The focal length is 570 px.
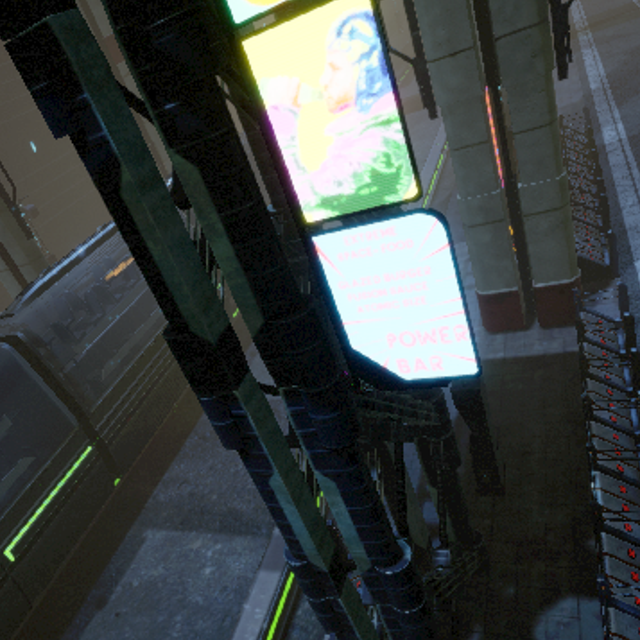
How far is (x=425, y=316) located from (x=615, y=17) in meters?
45.1

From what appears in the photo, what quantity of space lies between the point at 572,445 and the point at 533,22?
775 centimetres

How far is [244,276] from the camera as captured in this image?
13.7 ft

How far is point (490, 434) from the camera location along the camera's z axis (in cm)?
996

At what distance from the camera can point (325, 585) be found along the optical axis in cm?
619

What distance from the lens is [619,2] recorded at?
44.1m

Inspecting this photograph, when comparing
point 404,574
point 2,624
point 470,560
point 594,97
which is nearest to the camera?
point 404,574

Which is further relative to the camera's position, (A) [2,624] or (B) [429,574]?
(A) [2,624]

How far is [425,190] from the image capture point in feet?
87.1

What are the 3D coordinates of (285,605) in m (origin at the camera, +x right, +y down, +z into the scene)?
(-0.70, 5.63, 10.92)

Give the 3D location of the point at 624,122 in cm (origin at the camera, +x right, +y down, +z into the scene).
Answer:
(1161, -752, 2435)

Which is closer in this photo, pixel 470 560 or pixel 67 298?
pixel 470 560

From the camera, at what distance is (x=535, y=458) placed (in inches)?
441

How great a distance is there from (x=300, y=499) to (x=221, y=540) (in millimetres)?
8561

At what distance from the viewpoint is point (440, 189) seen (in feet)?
91.9

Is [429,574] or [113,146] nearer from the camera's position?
[113,146]

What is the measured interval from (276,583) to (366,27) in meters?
10.2

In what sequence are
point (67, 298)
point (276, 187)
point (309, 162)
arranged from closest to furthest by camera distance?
point (309, 162) → point (276, 187) → point (67, 298)

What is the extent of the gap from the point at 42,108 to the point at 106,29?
79.8 feet

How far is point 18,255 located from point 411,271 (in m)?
18.1

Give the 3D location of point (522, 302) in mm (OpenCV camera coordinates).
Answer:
(4861, -379, 14767)

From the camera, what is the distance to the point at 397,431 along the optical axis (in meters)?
6.19

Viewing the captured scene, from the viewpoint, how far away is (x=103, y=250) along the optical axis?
121ft
